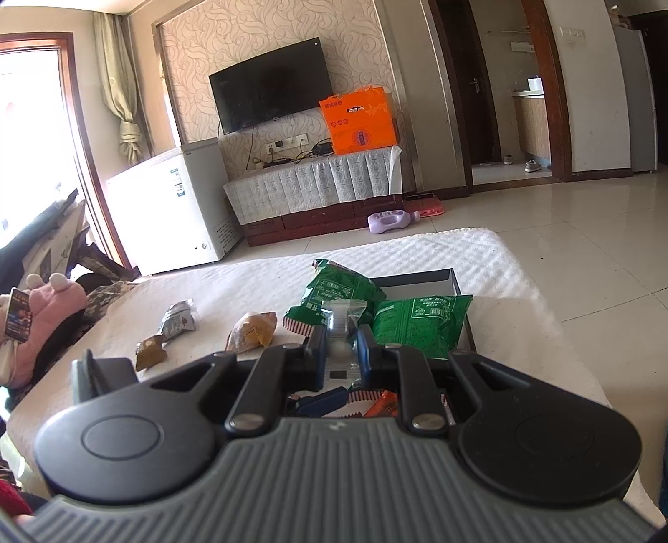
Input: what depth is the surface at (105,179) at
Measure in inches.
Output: The estimated depth of the surface at (105,179) from the camera is 77.8in.
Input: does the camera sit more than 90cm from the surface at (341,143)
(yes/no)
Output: yes
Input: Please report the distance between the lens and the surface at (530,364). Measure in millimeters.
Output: The distance from the camera to the surface at (530,364) is 249mm.
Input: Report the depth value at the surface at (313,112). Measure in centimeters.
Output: The surface at (313,112) has a depth from the camera of 213.4cm.
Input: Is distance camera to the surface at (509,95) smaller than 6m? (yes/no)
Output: yes
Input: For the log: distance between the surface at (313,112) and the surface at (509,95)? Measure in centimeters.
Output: The surface at (313,112) and the surface at (509,95) are 238.5cm apart.
